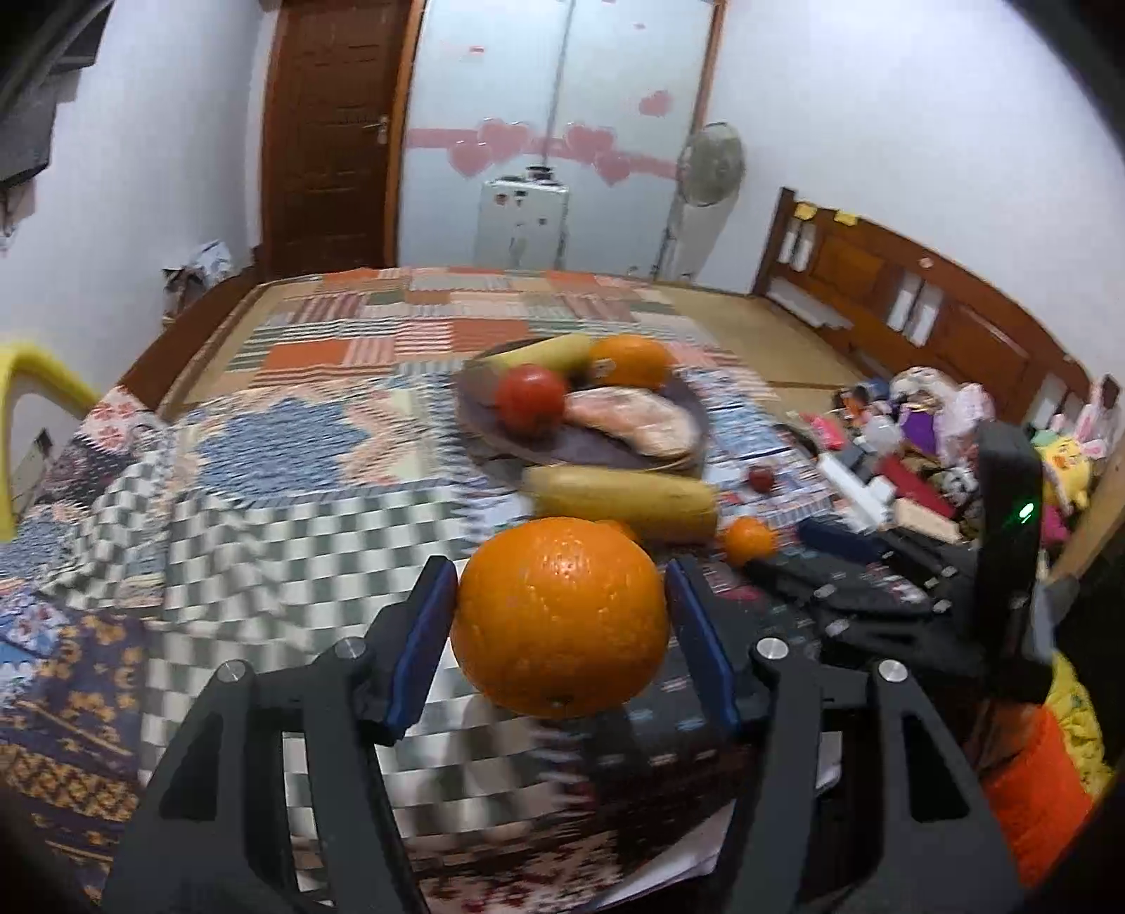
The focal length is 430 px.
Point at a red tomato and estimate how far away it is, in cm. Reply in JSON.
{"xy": [529, 394], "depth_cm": 26.8}
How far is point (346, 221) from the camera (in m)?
2.135
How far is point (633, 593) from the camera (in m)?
0.105
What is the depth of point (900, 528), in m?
0.205
